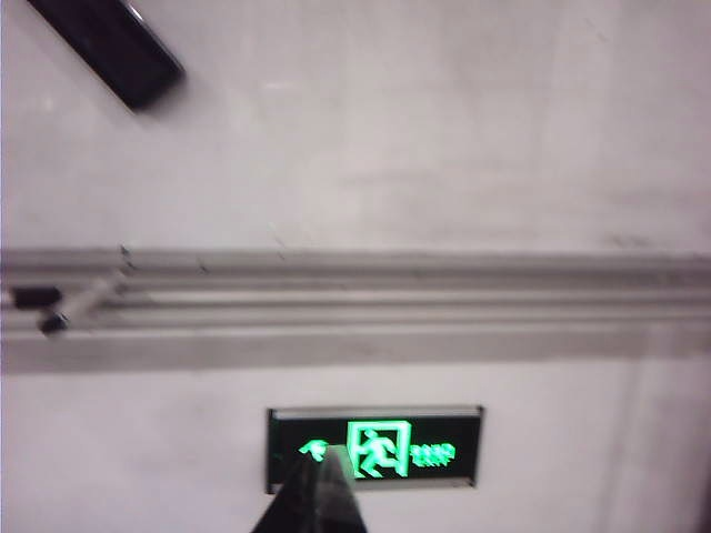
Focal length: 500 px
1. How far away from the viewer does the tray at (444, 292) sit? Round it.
roughly 49 centimeters
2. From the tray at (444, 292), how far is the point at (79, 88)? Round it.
roughly 35 centimeters
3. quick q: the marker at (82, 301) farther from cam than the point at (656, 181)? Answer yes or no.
no
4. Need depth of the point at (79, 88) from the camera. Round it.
roughly 40 centimeters
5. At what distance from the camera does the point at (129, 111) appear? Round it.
roughly 41 centimeters
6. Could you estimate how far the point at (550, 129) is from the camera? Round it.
roughly 45 centimeters
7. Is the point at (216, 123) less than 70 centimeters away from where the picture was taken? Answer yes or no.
yes
